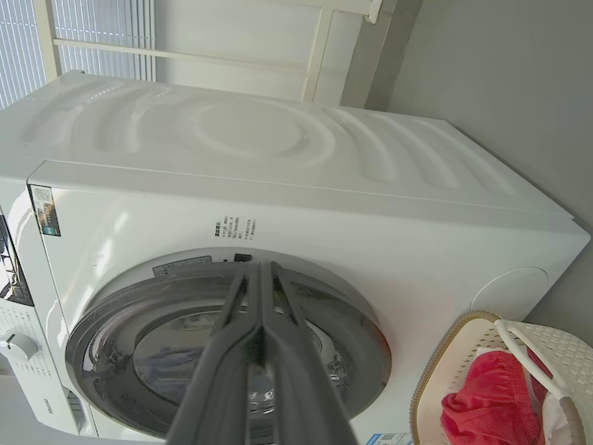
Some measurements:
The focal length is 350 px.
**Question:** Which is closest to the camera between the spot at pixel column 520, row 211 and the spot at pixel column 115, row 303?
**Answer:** the spot at pixel column 115, row 303

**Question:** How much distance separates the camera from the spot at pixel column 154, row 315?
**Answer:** about 42.0 cm

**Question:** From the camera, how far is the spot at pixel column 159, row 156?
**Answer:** about 45.4 cm

